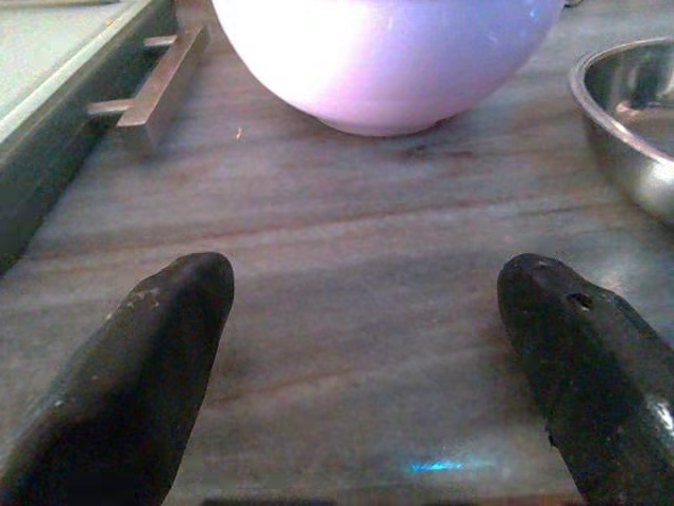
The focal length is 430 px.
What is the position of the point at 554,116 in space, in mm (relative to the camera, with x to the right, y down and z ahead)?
(92, -60, 186)

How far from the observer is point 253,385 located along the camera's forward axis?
9.8 centimetres

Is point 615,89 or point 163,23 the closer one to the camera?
point 615,89

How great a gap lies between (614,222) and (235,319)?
0.121 metres

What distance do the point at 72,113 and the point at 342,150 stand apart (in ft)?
0.351

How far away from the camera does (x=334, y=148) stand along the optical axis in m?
0.171

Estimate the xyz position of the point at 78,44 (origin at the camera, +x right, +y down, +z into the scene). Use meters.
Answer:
(-0.133, -0.104, 0.207)

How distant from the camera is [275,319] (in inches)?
4.36

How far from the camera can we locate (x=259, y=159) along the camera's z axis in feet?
0.543

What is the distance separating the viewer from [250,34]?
13.7cm

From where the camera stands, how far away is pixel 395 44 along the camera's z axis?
125 mm

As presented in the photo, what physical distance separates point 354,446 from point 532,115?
16.3 centimetres

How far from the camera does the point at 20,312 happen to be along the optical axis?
114mm

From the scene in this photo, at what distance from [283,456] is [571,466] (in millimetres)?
54

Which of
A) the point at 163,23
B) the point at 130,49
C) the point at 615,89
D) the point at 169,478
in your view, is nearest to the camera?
the point at 169,478

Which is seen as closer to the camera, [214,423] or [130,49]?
[214,423]

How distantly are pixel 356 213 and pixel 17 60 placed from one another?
0.588ft

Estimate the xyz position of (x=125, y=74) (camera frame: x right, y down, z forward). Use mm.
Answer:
(-111, -91, 212)

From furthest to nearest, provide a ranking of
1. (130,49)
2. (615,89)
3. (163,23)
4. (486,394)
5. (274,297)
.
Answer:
(163,23), (130,49), (615,89), (274,297), (486,394)

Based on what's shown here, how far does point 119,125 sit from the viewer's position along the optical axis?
0.511 ft

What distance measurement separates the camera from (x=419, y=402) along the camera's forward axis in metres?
0.095

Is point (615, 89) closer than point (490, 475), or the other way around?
point (490, 475)

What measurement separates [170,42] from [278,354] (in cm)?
21.4
